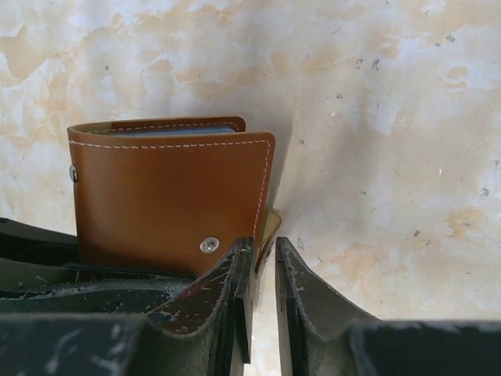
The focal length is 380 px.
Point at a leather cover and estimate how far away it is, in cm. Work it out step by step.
Pixel: (171, 189)
Opposite edges: (75, 203), (266, 191)
Size in the image = √((266 − 75)² + (203 − 191)²) = 191 px
Physical size ≈ 7.5 cm
Distance from the camera = focal length × physical size ÷ size in the image = 380 × 7.5 ÷ 191 = 14.9 cm
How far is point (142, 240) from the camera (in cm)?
15.1
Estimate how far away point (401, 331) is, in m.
0.033
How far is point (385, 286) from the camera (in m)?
0.172
